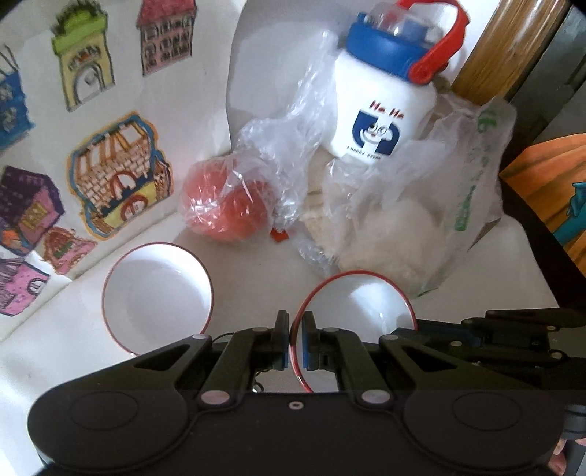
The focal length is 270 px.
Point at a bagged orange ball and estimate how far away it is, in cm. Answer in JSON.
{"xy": [224, 205], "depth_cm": 18.5}
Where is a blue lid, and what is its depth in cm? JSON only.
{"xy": [391, 53], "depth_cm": 16.0}
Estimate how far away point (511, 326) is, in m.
0.14
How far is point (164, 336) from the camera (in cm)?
19.6
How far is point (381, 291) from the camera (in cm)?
17.2
